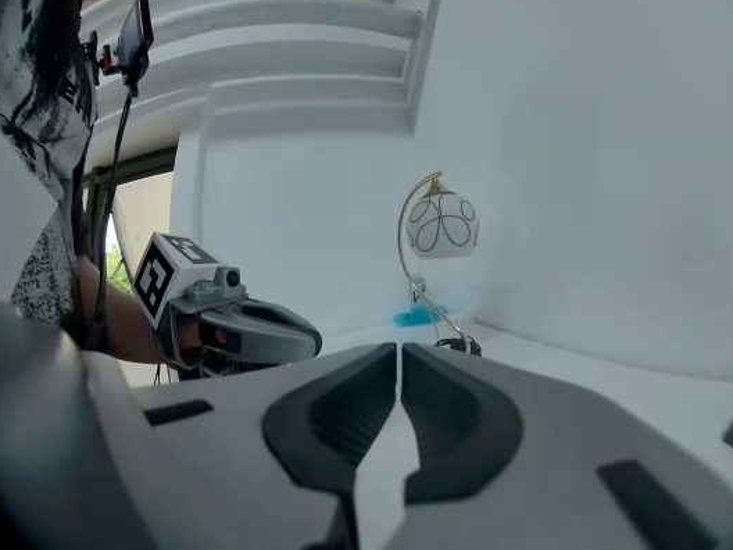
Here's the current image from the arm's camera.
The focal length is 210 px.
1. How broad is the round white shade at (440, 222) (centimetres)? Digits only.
12.0
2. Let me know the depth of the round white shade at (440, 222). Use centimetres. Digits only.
32.3
